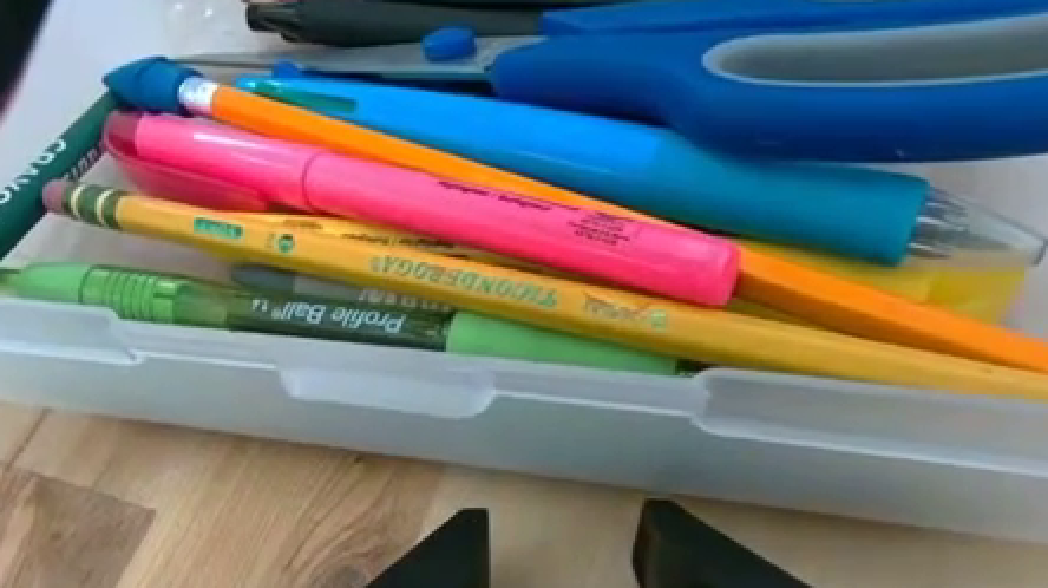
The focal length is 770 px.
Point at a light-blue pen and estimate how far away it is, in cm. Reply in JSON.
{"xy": [860, 213], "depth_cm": 8.7}
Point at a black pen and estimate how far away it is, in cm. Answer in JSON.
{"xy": [319, 17], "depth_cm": 13.6}
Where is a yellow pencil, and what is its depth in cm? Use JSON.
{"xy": [714, 336], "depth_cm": 8.8}
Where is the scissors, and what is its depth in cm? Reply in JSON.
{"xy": [782, 98], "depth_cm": 8.3}
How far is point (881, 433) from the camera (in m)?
0.076
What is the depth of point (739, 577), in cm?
8.1
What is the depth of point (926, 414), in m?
0.074
